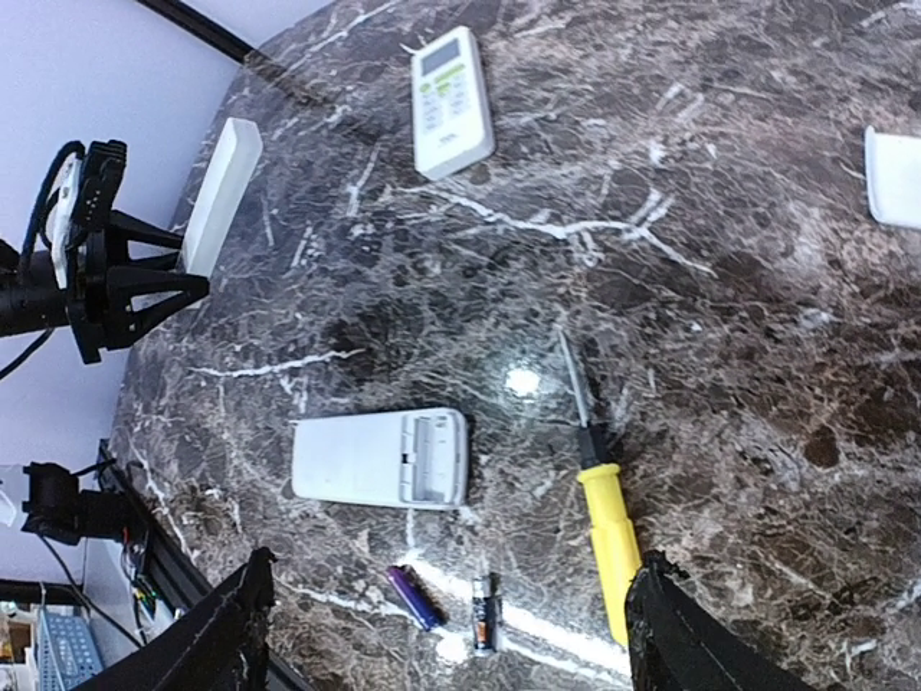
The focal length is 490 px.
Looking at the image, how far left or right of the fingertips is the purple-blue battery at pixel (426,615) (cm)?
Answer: 1.2 centimeters left.
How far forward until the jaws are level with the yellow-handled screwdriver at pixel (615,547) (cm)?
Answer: 7.0 centimeters.
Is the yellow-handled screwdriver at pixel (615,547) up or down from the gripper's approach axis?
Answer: Down.
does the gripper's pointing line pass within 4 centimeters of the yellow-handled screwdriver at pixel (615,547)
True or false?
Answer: False.
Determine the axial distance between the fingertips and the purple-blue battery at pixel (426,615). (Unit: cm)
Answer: 9.1 centimeters.
